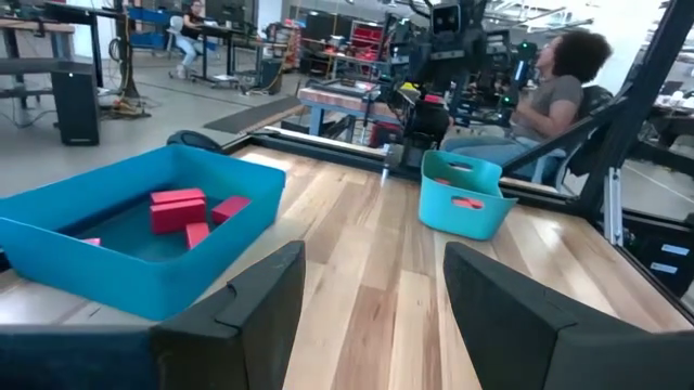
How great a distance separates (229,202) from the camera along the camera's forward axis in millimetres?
478

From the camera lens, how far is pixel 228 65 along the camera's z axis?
17.768 ft

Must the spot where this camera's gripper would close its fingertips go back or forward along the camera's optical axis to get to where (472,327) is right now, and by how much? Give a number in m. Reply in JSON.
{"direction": "back", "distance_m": 0.021}

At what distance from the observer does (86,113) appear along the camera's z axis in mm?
2738

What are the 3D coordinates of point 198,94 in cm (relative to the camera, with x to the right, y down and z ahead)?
(-215.0, -148.1, 500.3)

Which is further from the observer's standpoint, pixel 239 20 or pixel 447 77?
pixel 239 20

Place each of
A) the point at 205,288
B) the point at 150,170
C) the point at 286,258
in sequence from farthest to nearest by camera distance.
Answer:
1. the point at 150,170
2. the point at 205,288
3. the point at 286,258

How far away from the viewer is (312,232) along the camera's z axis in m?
0.48

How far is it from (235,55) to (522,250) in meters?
6.03

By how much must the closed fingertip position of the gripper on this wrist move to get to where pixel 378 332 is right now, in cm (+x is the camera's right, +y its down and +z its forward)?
(1.8, 10.7, 22.0)

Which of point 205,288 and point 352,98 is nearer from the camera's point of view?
point 205,288

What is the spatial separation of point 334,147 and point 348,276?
0.46 meters

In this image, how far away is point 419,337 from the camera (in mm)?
332

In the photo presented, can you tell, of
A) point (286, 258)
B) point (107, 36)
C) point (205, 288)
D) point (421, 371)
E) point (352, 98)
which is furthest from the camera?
point (107, 36)

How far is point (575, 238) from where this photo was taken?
0.60 metres

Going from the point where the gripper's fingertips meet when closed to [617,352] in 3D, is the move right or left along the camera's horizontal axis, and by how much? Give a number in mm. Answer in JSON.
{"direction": "right", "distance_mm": 27}

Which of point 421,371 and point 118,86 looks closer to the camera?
point 421,371

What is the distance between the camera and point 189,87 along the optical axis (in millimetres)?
5206

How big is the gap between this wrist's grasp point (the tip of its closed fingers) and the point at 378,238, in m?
0.39

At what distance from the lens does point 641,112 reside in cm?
61.2

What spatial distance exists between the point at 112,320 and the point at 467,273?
1.035 ft

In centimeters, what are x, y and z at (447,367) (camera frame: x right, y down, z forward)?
(8.5, 14.8, 30.4)

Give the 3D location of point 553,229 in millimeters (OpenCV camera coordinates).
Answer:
(368, 56, 629)

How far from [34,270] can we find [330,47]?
16.501 feet

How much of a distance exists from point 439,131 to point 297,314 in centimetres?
66.2

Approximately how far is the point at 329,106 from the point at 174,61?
5.18 m

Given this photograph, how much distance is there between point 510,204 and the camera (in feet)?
1.64
